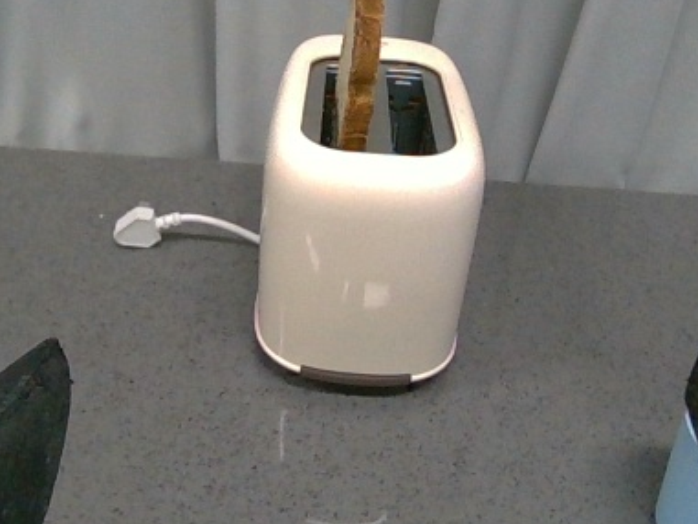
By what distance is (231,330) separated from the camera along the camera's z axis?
1.696 feet

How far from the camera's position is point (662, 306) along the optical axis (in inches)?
23.03

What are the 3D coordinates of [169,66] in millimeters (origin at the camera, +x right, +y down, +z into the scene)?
(-170, -185, 677)

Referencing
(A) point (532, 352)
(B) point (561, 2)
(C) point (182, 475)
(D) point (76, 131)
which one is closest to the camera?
(C) point (182, 475)

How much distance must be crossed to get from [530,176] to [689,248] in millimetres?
155

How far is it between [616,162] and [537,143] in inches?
3.09

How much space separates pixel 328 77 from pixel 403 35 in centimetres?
17.8

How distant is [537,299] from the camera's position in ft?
1.904

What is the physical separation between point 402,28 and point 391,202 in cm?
31.7

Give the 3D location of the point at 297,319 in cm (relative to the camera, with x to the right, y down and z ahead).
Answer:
(-3.2, 3.5, 44.6)

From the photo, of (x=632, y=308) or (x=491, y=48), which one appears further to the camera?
(x=491, y=48)

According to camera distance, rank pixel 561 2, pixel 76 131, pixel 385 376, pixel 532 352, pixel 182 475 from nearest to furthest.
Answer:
1. pixel 182 475
2. pixel 385 376
3. pixel 532 352
4. pixel 561 2
5. pixel 76 131

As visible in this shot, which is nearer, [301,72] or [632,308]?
[301,72]

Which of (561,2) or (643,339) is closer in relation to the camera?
(643,339)

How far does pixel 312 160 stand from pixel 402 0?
0.306m

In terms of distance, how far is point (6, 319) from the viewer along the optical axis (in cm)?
50.8

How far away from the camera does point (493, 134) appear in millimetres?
704

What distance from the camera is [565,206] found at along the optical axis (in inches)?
27.66

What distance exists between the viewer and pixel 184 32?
0.658 m

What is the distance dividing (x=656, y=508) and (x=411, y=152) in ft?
0.905

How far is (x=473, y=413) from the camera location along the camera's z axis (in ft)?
1.559

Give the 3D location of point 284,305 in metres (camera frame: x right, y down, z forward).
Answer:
(-0.039, 0.026, 0.445)

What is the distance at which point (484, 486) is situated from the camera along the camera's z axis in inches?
16.95
